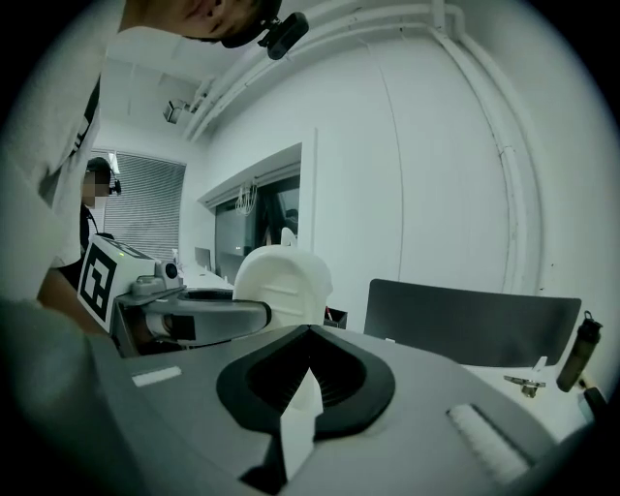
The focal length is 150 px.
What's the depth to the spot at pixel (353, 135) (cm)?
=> About 66.6 cm.
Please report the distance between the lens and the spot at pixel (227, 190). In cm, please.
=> Looks like 162.1 cm.
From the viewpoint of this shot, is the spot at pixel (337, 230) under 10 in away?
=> No.
